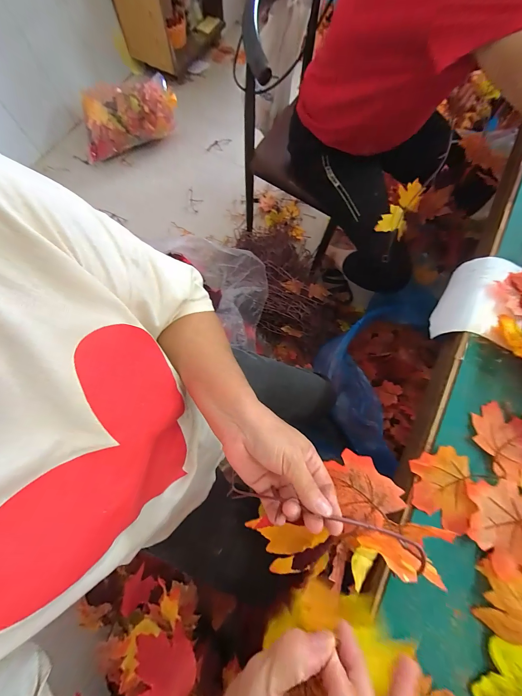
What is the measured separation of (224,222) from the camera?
1325mm

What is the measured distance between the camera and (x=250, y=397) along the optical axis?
0.277 meters

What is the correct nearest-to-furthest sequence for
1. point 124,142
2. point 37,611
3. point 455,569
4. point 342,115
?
point 37,611 < point 455,569 < point 342,115 < point 124,142

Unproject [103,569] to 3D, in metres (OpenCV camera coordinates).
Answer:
(-0.141, 0.198, 0.247)

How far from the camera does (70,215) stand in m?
0.200

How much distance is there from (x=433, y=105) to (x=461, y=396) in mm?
587

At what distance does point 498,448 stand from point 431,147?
0.868 meters

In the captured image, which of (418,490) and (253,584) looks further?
(253,584)

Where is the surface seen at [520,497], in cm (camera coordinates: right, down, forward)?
(29.7, 17.1, 31.7)

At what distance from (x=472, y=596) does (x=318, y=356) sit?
674 mm

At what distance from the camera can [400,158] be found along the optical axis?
0.849 meters

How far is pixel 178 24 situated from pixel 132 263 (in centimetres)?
220.5

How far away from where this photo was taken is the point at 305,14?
0.779m

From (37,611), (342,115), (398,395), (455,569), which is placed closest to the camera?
(37,611)

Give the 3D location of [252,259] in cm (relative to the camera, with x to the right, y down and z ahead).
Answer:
(-2.9, -28.7, 90.1)

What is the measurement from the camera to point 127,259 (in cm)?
25.3

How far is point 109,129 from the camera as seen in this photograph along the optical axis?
1324 millimetres

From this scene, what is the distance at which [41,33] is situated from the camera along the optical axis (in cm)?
131.4

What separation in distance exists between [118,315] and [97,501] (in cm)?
15.2

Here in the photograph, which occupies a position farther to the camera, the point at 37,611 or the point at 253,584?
the point at 253,584

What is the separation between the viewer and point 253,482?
0.915 feet

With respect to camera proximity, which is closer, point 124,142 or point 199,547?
point 199,547

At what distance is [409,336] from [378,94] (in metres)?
0.699
